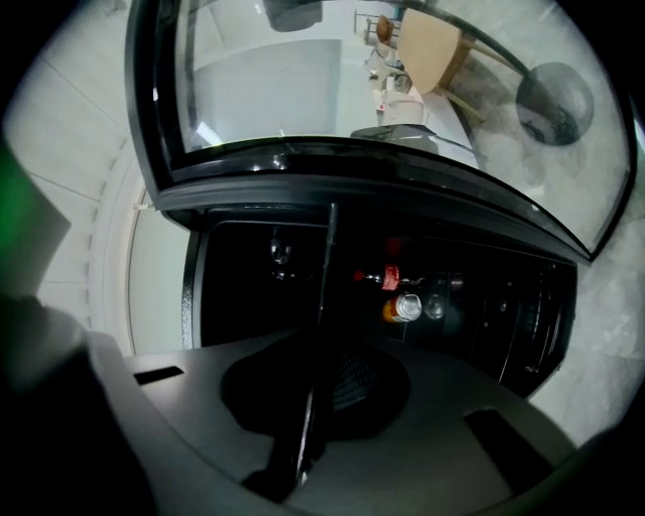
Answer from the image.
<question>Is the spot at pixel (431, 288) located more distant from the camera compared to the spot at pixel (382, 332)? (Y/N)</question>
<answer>N</answer>
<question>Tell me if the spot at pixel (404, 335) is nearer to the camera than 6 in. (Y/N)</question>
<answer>N</answer>
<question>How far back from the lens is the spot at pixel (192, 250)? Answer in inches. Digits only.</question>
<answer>5.4</answer>
